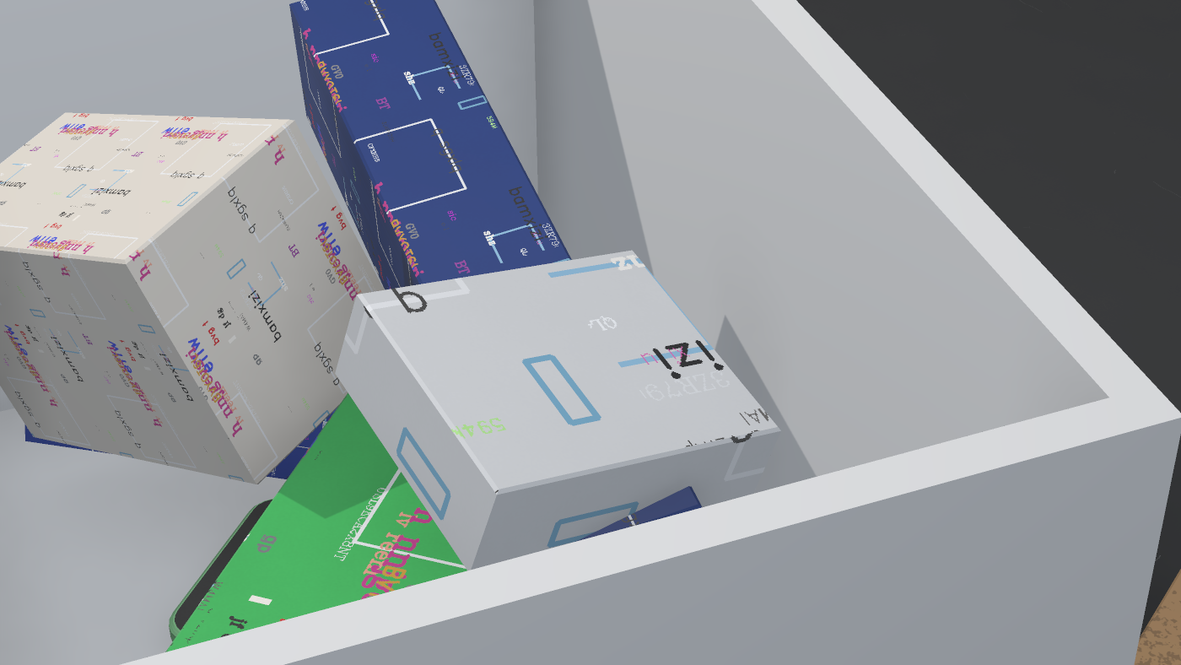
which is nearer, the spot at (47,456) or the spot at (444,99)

The spot at (444,99)

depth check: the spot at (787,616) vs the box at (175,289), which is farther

The box at (175,289)

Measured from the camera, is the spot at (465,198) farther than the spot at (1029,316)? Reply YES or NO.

YES

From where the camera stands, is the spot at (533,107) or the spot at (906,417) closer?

The spot at (906,417)

